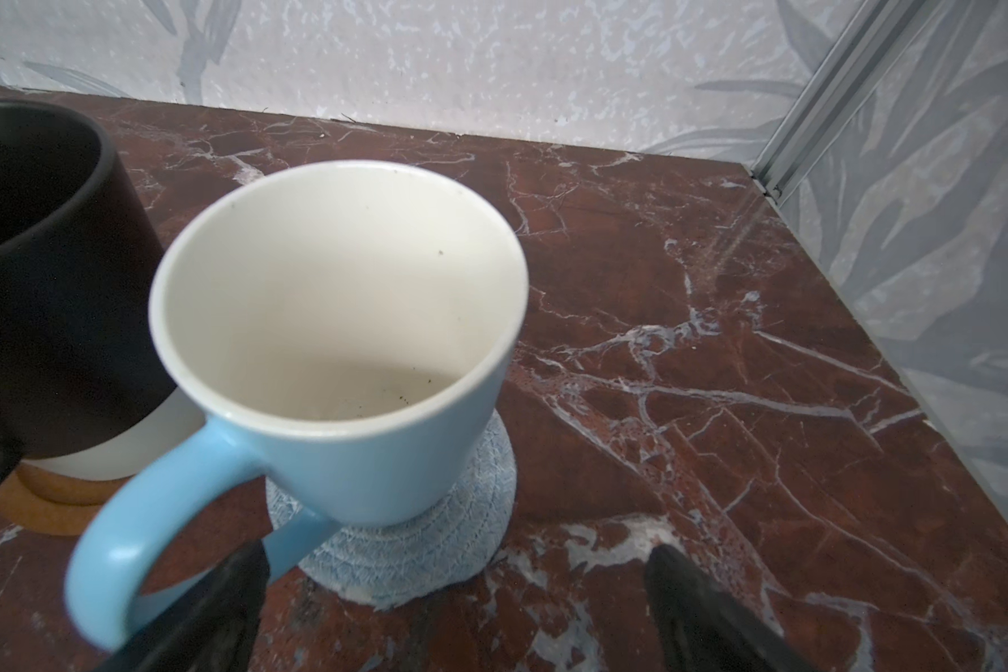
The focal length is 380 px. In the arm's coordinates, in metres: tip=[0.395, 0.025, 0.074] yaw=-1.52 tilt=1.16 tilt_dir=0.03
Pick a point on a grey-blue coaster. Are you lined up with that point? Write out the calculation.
Grey-blue coaster: at (391, 564)
Going straight down, the gripper lands at: (436, 604)
Gap right in the picture ≈ -0.017 m
Gap up in the picture ≈ 0.012 m
Picture right, in the arm's axes = (cos(yaw), sin(yaw)) = (cos(-1.52), sin(-1.52)) = (0.051, -0.999)
Picture up, in the arm's axes = (-sin(yaw), cos(yaw)) = (0.999, 0.051)
Move = gap right × picture right + gap up × picture up = -0.017 × (0.051, -0.999) + 0.012 × (0.999, 0.051) = (0.011, 0.018) m
Target = tip + move = (0.395, 0.025) + (0.011, 0.018) = (0.406, 0.043) m
Distance to move = √(0.011² + 0.018²) = 0.021 m
Lined up (within 0.02 m)? 0.021 ≥ 0.02, so no
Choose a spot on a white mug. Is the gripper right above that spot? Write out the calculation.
White mug: at (394, 253)
Going straight down, the gripper lands at: (436, 604)
Gap right in the picture ≈ -0.018 m
Gap up in the picture ≈ 0.081 m
Picture right, in the arm's axes = (cos(yaw), sin(yaw)) = (cos(-1.52), sin(-1.52)) = (0.051, -0.999)
Picture up, in the arm's axes = (-sin(yaw), cos(yaw)) = (0.999, 0.051)
Move = gap right × picture right + gap up × picture up = -0.018 × (0.051, -0.999) + 0.081 × (0.999, 0.051) = (0.080, 0.022) m
Target = tip + move = (0.395, 0.025) + (0.080, 0.022) = (0.475, 0.047) m
Distance to move = √(0.080² + 0.022²) = 0.083 m
Lined up (within 0.02 m)? 0.083 ≥ 0.02, so no
